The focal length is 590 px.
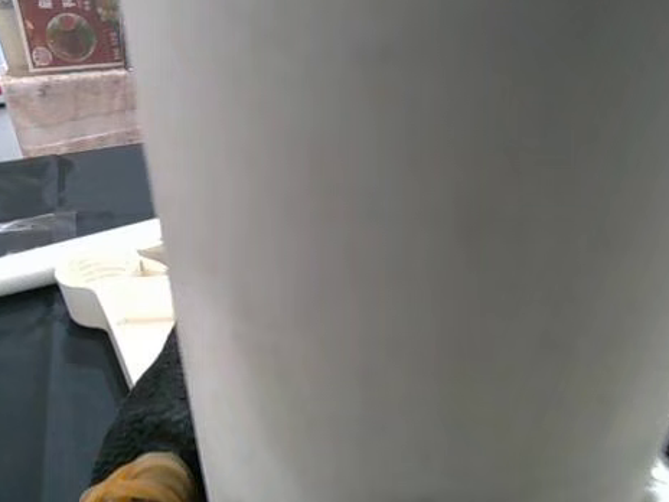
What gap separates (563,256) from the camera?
48 mm

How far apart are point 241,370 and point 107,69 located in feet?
3.73

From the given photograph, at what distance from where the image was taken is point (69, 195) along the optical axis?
582 mm

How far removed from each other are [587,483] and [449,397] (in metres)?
0.02

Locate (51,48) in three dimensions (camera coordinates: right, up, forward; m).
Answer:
(-0.512, 0.367, 1.024)

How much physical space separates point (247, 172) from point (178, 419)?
1.51 inches

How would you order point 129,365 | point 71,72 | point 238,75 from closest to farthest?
point 238,75 → point 129,365 → point 71,72

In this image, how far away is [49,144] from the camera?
105.6cm

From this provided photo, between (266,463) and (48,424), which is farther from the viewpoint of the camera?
(48,424)

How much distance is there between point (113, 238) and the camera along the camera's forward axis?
1.428 feet

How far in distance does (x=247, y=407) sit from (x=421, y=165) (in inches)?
1.28

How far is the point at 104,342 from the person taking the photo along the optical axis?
15.30 inches

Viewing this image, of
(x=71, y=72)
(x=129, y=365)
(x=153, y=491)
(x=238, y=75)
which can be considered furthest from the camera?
(x=71, y=72)

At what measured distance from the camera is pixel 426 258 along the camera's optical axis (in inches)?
1.91

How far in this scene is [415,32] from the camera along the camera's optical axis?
43 millimetres

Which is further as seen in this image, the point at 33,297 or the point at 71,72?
the point at 71,72

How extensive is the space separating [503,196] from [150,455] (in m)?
0.05

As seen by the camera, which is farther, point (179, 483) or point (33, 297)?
point (33, 297)

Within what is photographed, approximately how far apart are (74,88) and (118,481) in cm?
111.0

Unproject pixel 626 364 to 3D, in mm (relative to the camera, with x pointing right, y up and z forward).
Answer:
(27, -10, 55)

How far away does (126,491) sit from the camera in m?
0.07

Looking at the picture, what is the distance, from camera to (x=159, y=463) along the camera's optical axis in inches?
2.76

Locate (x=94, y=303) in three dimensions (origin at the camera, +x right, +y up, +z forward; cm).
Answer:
(-15.7, -3.5, 37.4)
